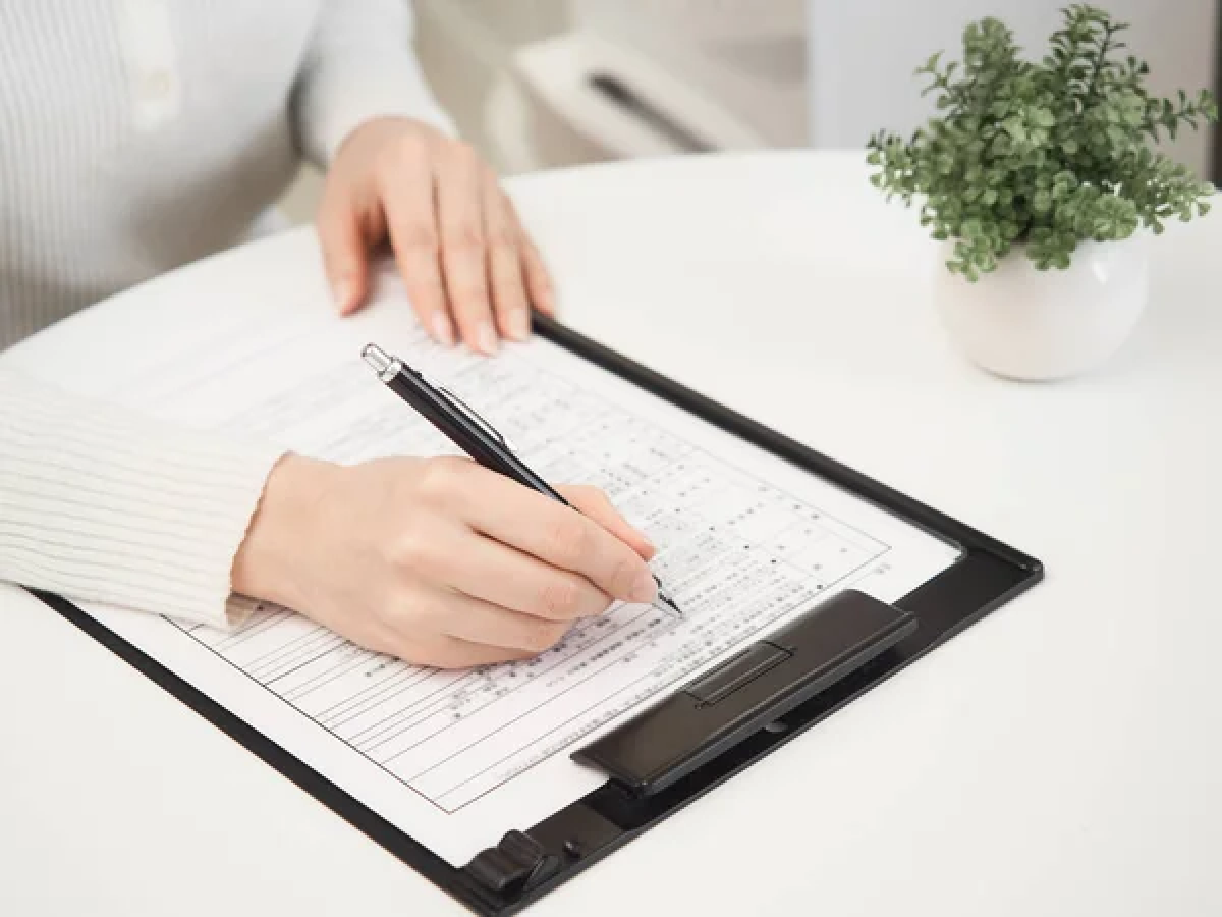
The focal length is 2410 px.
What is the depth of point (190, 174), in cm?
118.7
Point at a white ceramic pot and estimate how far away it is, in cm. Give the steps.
Position in the image: (1045, 310)
Edges: (946, 327), (1147, 290)
Size in the image = sqrt((1147 - 946)^2 + (327 - 290)^2) = 204 px
Real size ≈ 7.7 cm
Distance = focal length * real size / size in the image = 2410 * 7.7 / 204 = 91.0 cm
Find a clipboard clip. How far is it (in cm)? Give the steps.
Position in the image: (746, 691)
Edges: (607, 773), (897, 610)
Size in the image = sqrt((897 - 607)^2 + (773 - 610)^2) = 333 px
Real size ≈ 10.5 cm
Distance = focal length * real size / size in the image = 2410 * 10.5 / 333 = 76.0 cm
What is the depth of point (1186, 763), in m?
0.737
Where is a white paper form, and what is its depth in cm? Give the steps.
Position in the image: (571, 687)
Edges: (88, 608), (937, 571)
Size in the image = sqrt((937 - 88)^2 + (608 - 571)^2) = 850 px
Real size ≈ 29.3 cm
Distance = focal length * real size / size in the image = 2410 * 29.3 / 850 = 83.1 cm
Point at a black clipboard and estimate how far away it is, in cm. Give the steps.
Position in the image: (701, 706)
Edges: (326, 803), (1027, 559)
Size in the image = sqrt((1027 - 326)^2 + (803 - 559)^2) = 742 px
Real size ≈ 23.4 cm
Distance = focal length * real size / size in the image = 2410 * 23.4 / 742 = 76.0 cm
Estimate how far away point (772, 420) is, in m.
0.920
